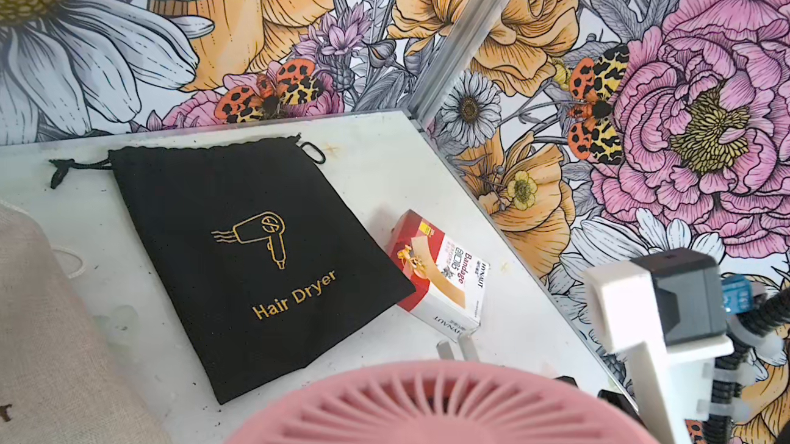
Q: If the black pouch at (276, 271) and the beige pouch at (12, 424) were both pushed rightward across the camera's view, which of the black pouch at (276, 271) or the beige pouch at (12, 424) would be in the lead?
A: the black pouch
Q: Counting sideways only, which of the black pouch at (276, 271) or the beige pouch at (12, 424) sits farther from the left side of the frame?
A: the black pouch
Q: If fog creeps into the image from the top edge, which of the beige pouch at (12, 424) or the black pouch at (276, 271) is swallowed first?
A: the black pouch
